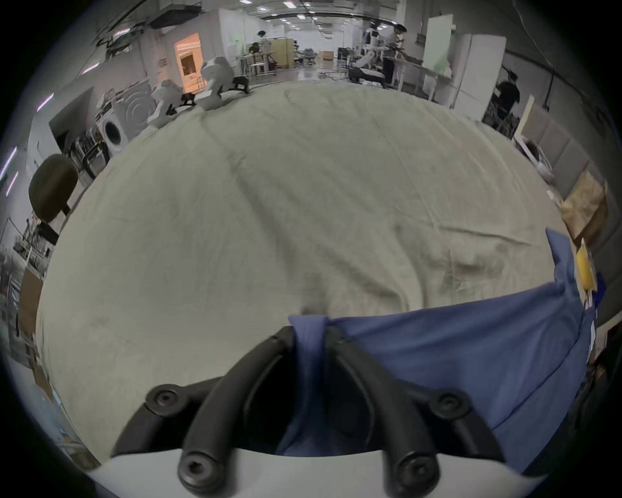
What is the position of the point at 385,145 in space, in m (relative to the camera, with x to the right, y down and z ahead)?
(0.107, -0.150, 0.224)

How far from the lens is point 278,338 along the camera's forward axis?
8.7 cm

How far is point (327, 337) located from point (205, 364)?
0.085m

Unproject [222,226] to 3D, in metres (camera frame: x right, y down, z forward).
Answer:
(-0.078, -0.020, 0.149)

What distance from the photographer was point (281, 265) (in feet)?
0.422

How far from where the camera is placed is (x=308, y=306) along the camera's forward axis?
0.370 feet

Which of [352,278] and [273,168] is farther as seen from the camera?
[273,168]

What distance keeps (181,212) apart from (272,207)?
0.104 m

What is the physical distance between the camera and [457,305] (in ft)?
0.351

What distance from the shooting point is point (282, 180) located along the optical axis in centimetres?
17.8

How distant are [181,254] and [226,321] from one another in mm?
77

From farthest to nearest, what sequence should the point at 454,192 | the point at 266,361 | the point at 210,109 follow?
the point at 210,109 > the point at 454,192 > the point at 266,361

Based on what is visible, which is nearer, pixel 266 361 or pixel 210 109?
pixel 266 361

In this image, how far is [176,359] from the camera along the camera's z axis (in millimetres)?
93

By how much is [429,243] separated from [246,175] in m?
0.196

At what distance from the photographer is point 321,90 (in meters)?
0.426

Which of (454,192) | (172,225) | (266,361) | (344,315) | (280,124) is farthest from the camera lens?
(280,124)

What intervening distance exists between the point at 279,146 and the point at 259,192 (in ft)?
0.308

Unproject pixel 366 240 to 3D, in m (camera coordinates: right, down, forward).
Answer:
(0.043, -0.007, 0.139)

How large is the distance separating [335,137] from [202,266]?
0.235 metres

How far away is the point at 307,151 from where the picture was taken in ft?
0.681

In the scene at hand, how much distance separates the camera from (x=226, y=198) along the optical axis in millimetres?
167

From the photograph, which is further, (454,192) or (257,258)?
(454,192)
